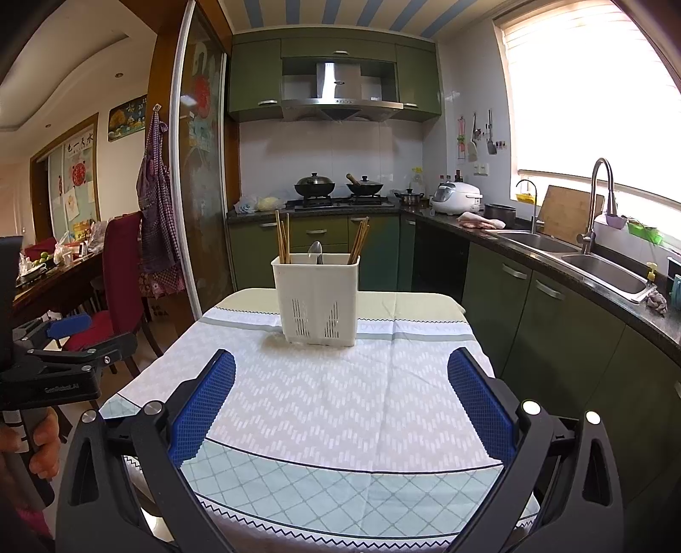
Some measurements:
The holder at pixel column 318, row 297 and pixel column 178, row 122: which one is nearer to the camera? The holder at pixel column 318, row 297 is nearer.
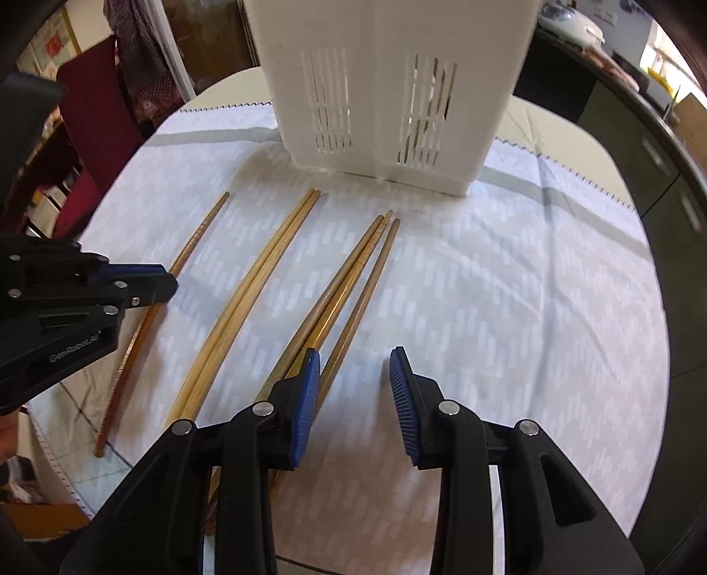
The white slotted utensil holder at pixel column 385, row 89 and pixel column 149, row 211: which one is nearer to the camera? The white slotted utensil holder at pixel column 385, row 89 is nearer.
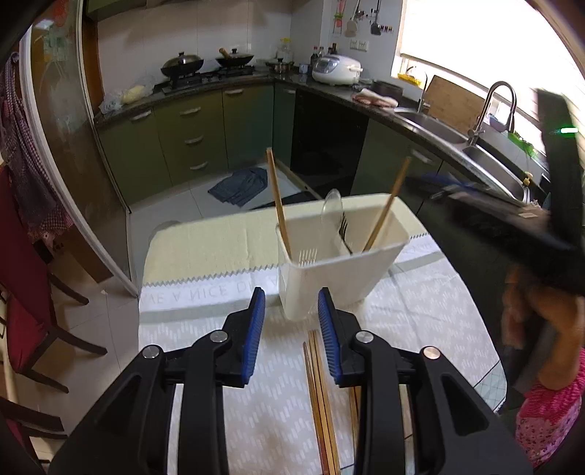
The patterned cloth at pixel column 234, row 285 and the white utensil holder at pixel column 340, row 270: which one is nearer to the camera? The white utensil holder is nearer.
